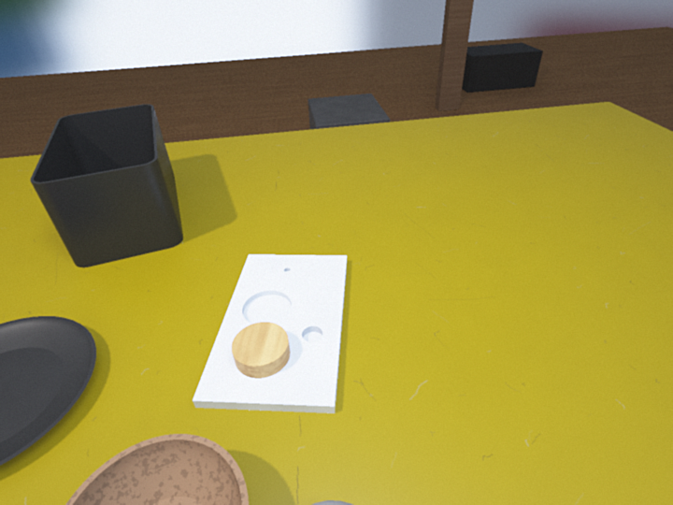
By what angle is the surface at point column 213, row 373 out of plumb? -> about 90°
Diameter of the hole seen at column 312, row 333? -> about 0.017 m
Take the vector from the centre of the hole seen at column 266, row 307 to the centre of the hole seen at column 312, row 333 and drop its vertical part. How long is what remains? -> about 0.052 m
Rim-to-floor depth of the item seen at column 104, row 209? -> about 0.094 m
